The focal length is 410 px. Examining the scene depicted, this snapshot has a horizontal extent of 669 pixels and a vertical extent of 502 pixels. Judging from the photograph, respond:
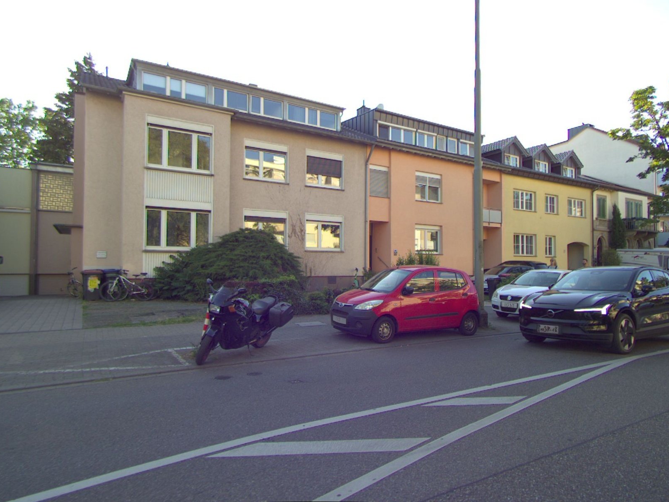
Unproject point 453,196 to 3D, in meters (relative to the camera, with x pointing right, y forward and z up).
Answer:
(7.41, 25.97, 3.28)

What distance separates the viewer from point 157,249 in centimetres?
1586

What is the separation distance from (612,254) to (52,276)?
39.5 metres

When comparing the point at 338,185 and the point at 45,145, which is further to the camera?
the point at 45,145

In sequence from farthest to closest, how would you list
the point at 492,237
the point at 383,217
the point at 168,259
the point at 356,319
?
1. the point at 492,237
2. the point at 383,217
3. the point at 168,259
4. the point at 356,319

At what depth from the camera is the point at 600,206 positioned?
35533mm

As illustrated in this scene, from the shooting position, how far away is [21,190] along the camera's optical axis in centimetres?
2340

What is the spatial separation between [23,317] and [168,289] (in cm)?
567

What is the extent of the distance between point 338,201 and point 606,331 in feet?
49.7

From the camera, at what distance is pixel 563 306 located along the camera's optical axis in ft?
26.8

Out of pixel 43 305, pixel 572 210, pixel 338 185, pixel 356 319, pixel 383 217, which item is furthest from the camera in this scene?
pixel 572 210

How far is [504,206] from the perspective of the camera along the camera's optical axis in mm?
28607

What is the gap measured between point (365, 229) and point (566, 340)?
14.5m

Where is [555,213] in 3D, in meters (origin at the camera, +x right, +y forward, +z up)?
(16.71, 31.78, 2.74)

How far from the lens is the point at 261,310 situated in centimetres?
732

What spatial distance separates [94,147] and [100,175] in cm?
103

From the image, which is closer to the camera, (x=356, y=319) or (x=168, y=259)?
(x=356, y=319)

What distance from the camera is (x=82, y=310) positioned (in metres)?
11.5

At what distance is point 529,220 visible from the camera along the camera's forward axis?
98.5ft

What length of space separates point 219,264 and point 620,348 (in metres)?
12.1

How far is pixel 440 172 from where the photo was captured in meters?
25.4

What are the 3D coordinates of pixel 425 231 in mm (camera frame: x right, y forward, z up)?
(5831, 26744, 1213)

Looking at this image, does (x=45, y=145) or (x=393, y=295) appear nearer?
(x=393, y=295)
